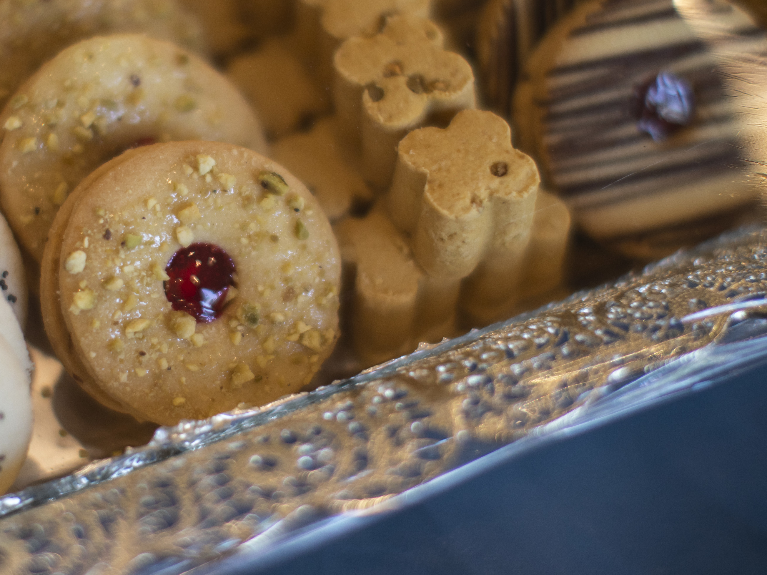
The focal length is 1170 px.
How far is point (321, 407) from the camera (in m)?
0.19
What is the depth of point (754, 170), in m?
0.22
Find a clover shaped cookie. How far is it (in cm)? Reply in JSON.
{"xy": [467, 205], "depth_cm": 19.9}
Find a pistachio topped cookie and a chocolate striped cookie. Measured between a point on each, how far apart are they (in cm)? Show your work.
Pistachio topped cookie: at (191, 282), depth ≈ 20.2 cm
Chocolate striped cookie: at (642, 114), depth ≈ 22.1 cm
Gap in the image plane ≈ 9.0 cm
Depth gap = 22.1 − 20.2 = 1.9 cm
Straight-line distance = √(gap in the image plane² + depth gap²) = √(9.0² + 1.9²) = 9.2 cm
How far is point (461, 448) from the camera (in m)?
0.19
